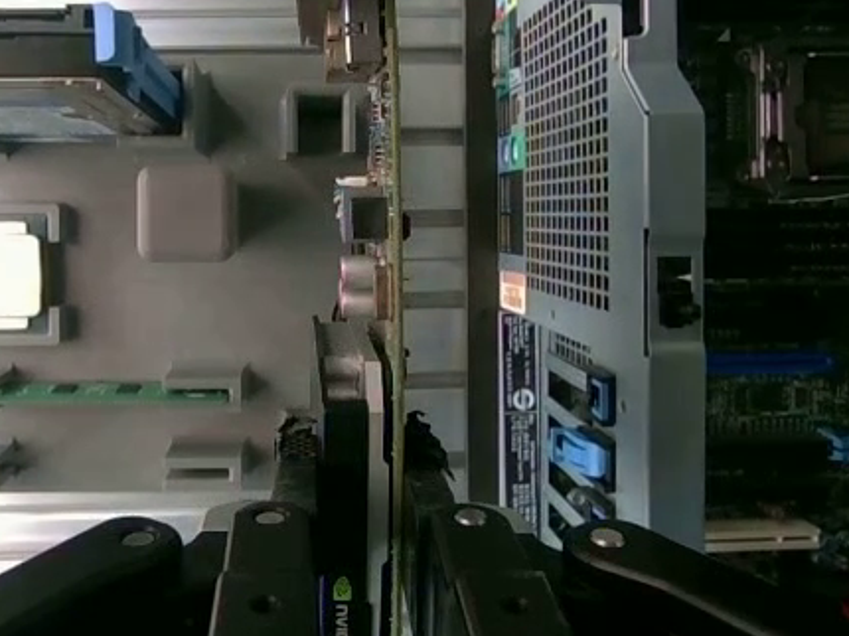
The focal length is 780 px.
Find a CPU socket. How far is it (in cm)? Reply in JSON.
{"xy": [842, 105], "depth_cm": 36.6}
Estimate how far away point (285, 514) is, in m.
0.108
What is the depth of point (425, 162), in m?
0.382
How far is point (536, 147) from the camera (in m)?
0.314
